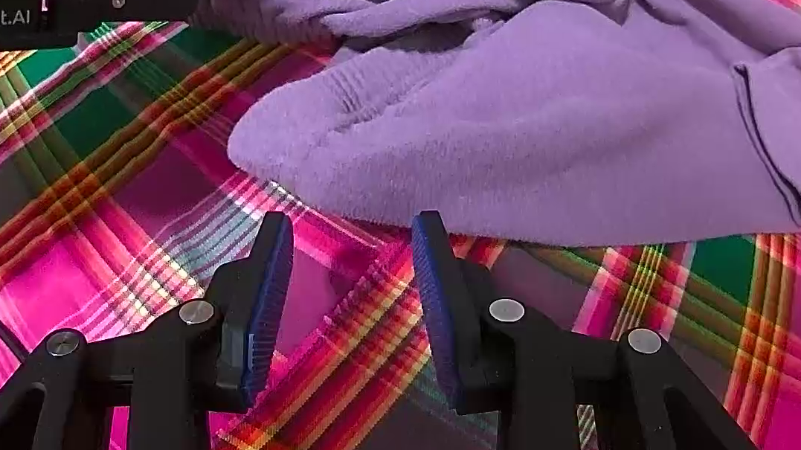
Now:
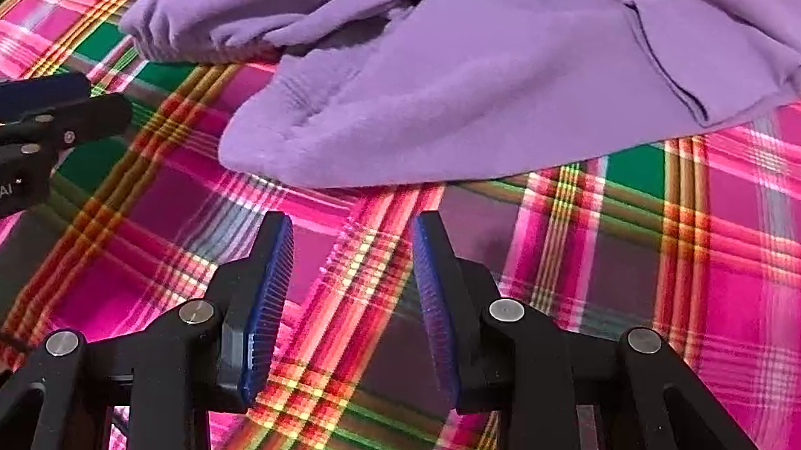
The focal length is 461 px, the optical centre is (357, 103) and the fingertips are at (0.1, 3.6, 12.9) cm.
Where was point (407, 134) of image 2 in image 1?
[479, 172]
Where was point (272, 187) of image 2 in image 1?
[290, 201]
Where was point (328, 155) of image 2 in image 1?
[369, 176]
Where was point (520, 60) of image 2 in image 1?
[621, 109]
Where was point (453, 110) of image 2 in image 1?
[536, 152]
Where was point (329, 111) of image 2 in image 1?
[381, 122]
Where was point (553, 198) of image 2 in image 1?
[629, 284]
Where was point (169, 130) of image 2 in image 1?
[188, 106]
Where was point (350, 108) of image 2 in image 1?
[410, 124]
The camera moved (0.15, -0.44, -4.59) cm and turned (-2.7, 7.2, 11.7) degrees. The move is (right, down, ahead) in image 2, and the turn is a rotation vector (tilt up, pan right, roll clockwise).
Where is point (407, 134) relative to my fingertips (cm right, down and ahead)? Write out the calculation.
Match in image 1: (479, 172)
Lens distortion: too large to triangulate
Depth ≈ 20.4 cm
Right of the camera = (x - centre x) · depth / focal length = (407 - 357) · 20.4 / 461 = 2.2 cm
Down from the camera = (y - centre y) · depth / focal length = (134 - 103) · 20.4 / 461 = 1.4 cm
Offset = (right, down, depth) - fingertips = (2.2, 1.4, 20.4) - (0.1, 3.6, 12.9) = (2.1, -2.2, 7.5) cm
Would the fingertips close on that exact spot? no
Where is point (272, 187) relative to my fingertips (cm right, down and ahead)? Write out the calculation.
Match in image 1: (290, 201)
Lens distortion: too large to triangulate
Depth ≈ 21.3 cm
Right of the camera = (x - centre x) · depth / focal length = (272 - 357) · 21.3 / 461 = -3.9 cm
Down from the camera = (y - centre y) · depth / focal length = (187 - 103) · 21.3 / 461 = 3.9 cm
Offset = (right, down, depth) - fingertips = (-3.9, 3.9, 21.3) - (0.1, 3.6, 12.9) = (-4.0, 0.3, 8.4) cm
Would the fingertips close on that exact spot? no
